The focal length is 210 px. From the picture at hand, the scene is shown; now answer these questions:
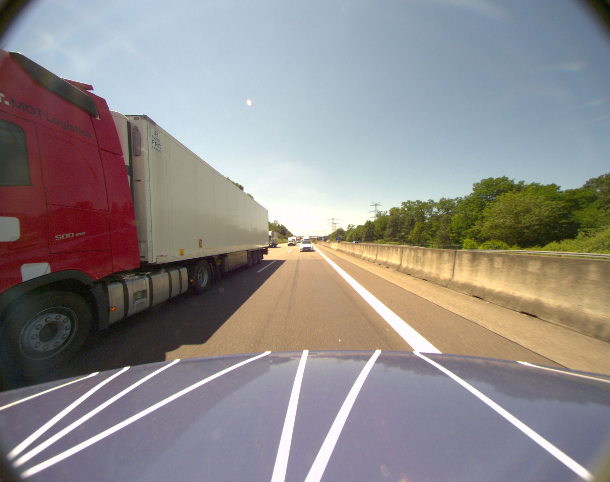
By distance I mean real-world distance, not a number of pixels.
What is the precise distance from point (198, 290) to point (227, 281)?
9.85ft

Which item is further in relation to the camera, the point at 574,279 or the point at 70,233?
the point at 574,279

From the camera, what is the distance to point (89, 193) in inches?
125

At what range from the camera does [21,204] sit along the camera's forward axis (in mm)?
2594

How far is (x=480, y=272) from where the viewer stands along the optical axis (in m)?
5.46

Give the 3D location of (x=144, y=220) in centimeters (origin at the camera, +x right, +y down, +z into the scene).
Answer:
(-325, -45, 430)

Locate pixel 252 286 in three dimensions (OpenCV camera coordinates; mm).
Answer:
(-1976, 1587, 7930)

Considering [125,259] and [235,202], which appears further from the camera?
[235,202]

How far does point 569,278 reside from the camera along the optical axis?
3.61 meters

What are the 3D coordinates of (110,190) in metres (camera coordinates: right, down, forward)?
(-3.22, -0.87, 3.53)

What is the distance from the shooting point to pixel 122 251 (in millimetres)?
3685

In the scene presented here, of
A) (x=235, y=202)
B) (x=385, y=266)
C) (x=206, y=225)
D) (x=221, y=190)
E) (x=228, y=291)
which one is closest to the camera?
(x=206, y=225)

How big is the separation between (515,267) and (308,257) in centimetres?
1602

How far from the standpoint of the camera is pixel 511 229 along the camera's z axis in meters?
45.0

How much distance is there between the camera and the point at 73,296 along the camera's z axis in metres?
3.52

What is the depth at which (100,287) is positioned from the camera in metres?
3.25

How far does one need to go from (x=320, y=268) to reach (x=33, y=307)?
1028 centimetres

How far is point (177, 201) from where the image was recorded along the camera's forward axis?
5.16 metres

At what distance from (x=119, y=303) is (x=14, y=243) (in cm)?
162

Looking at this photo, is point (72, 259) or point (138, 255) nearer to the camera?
point (72, 259)

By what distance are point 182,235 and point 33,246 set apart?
285 cm

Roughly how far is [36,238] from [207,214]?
14.1 ft

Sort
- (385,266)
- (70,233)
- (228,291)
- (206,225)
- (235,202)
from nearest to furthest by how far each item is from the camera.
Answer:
(70,233) → (206,225) → (228,291) → (235,202) → (385,266)
